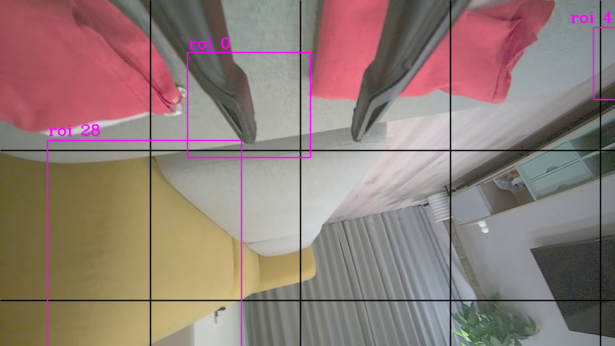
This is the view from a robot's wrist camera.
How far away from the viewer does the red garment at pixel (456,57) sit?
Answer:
0.21m.
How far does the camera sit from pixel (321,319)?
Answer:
Approximately 3.02m.
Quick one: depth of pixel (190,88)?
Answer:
Roughly 0.24m from the viewpoint.
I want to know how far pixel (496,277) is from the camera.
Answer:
2.65m from the camera.
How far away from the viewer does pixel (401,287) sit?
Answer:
Around 3.26m.
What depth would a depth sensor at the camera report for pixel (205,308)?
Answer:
Depth: 0.89m.
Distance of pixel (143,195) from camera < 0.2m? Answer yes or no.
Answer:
No.
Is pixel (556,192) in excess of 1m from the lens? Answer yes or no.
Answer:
Yes.
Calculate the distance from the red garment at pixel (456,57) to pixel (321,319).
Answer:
approx 3.60m
